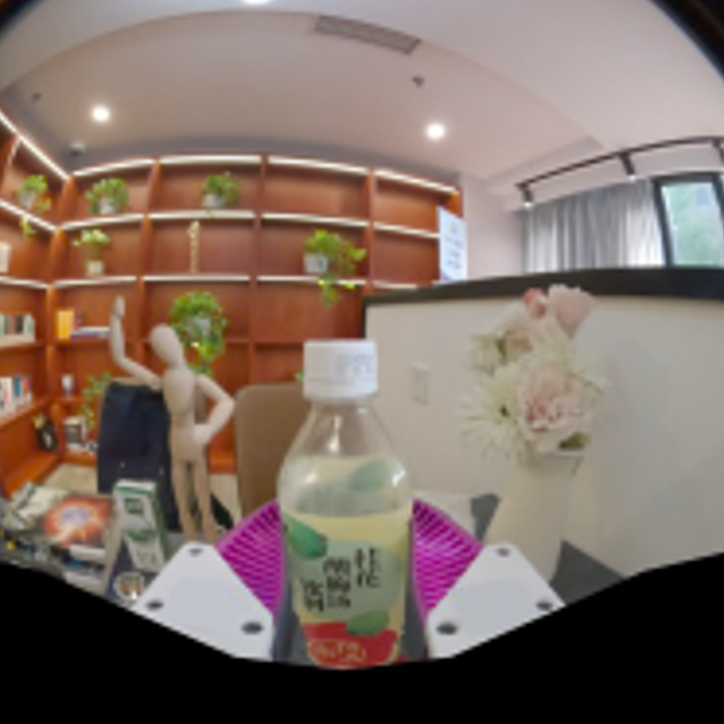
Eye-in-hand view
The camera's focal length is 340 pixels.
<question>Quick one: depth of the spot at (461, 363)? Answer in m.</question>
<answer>Depth: 0.751 m.</answer>
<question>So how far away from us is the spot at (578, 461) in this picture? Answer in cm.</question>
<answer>Roughly 32.0 cm.</answer>
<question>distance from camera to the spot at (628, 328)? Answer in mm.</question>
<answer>Depth: 356 mm.</answer>
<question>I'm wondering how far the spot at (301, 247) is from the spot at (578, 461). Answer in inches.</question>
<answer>They're about 88.1 in apart.</answer>
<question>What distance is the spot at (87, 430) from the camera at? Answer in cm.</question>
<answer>The camera is 189.1 cm from the spot at (87, 430).</answer>
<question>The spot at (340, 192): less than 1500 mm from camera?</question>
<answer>no</answer>
